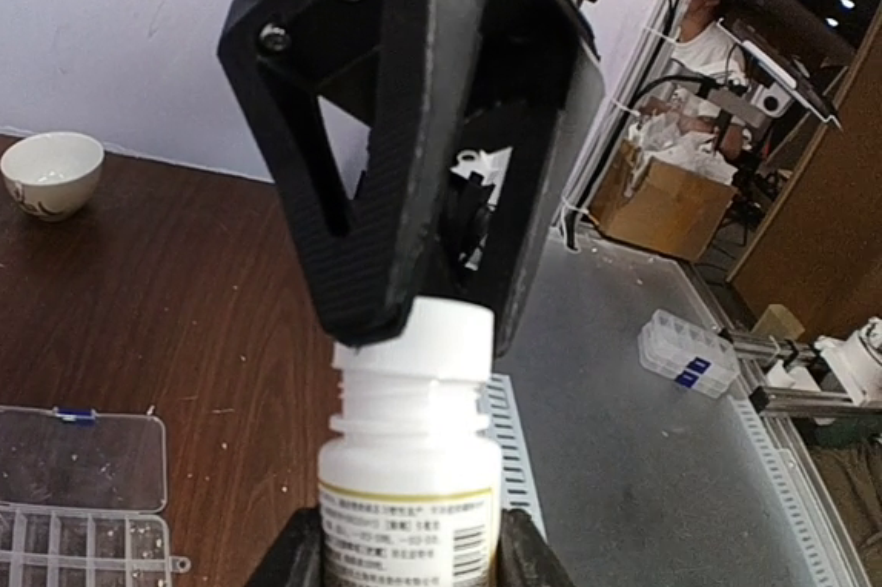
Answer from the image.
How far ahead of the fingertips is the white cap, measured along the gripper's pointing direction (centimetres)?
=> 0.6 centimetres
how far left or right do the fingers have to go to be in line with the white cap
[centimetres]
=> right by 0.5 centimetres
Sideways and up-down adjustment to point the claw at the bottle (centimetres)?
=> left by 0.0 centimetres and up by 2.8 centimetres
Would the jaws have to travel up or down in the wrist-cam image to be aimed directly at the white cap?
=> up
